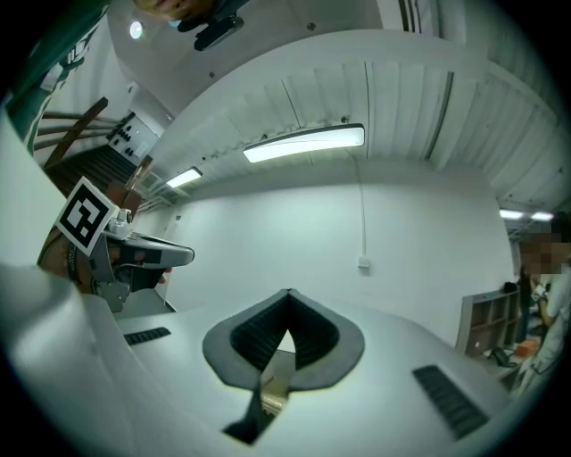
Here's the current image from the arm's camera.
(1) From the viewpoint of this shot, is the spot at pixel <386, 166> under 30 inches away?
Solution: Nope.
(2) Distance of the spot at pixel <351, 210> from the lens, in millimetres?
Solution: Roughly 1234 millimetres.
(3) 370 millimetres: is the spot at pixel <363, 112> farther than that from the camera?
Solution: Yep.
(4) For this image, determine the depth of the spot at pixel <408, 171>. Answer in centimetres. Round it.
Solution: Roughly 113 centimetres.
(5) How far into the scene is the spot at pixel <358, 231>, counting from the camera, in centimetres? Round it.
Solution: Roughly 113 centimetres.
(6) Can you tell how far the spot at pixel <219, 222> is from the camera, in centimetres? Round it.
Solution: Roughly 187 centimetres.
